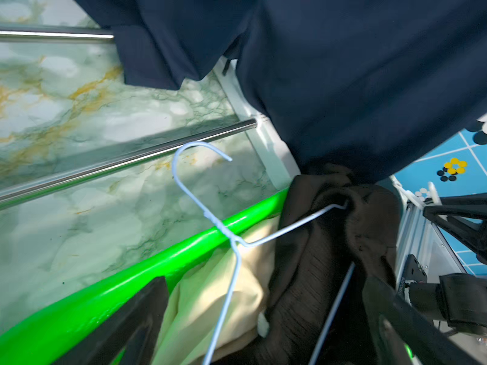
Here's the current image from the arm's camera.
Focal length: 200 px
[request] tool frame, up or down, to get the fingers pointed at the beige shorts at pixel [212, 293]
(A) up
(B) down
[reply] B
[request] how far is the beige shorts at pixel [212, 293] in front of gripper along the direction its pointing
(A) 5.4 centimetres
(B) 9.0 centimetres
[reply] A
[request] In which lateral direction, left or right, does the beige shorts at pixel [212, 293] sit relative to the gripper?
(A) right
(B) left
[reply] B
